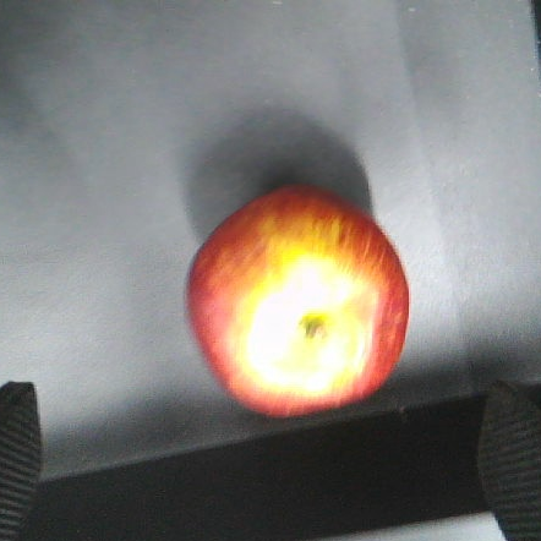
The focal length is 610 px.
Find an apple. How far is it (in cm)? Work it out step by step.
Pixel: (300, 299)
Edges: (255, 200), (343, 405)
Span in pixels = √((343 - 255)² + (405 - 200)²) = 223 px
Real span ≈ 6.9 cm
Distance from the camera = focal length × real span / span in pixels = 610 × 6.9 / 223 = 18.9 cm
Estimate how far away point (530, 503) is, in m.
0.104
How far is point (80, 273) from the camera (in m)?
0.264
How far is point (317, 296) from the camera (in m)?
0.173
